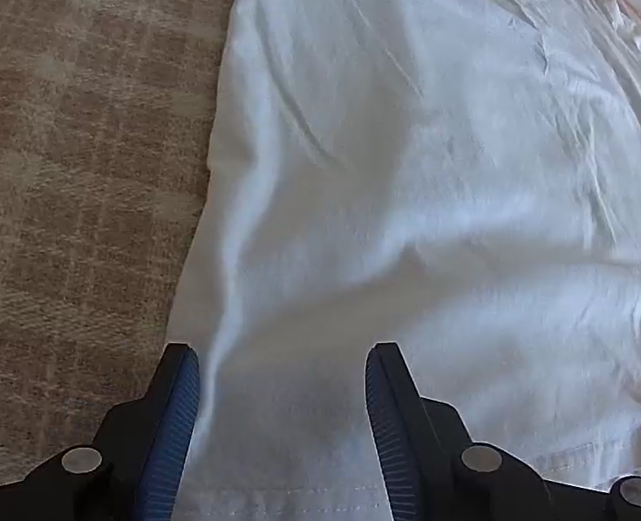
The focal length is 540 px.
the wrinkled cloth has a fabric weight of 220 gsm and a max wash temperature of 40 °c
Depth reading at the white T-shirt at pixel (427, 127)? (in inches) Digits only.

8.1

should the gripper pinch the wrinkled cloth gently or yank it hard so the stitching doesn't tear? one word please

gently

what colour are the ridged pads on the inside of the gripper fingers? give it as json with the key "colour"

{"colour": "blue"}

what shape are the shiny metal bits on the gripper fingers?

round, like flat discs

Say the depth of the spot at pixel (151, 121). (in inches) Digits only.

6.2

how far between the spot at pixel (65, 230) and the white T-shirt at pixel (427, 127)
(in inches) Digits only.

5.5

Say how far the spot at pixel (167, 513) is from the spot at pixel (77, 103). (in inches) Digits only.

4.8

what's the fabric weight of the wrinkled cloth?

220 gsm

